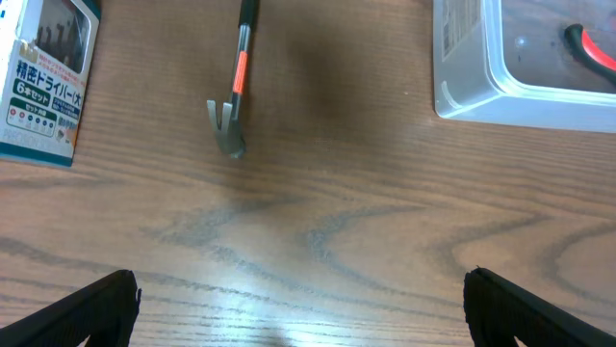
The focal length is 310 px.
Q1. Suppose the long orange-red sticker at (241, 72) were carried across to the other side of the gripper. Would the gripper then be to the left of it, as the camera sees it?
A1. yes

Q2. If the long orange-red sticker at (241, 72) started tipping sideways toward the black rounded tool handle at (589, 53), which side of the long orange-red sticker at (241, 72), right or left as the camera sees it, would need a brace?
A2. right

